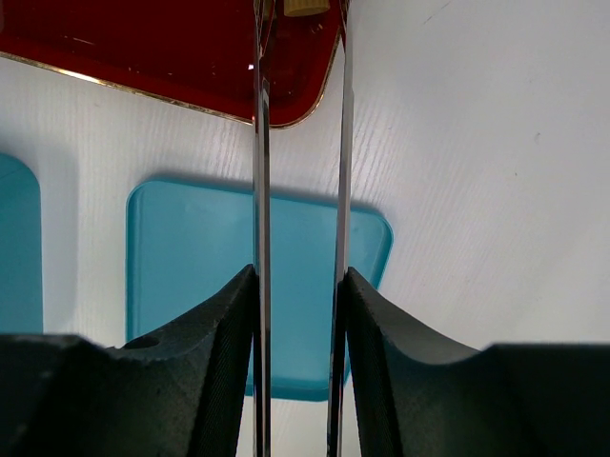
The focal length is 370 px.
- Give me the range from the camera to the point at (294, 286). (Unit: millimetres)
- 291 millimetres.
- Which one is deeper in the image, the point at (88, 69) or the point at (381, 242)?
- The point at (381, 242).
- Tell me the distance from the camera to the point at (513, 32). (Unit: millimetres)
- 228 millimetres.
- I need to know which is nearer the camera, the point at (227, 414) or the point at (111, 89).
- The point at (227, 414).
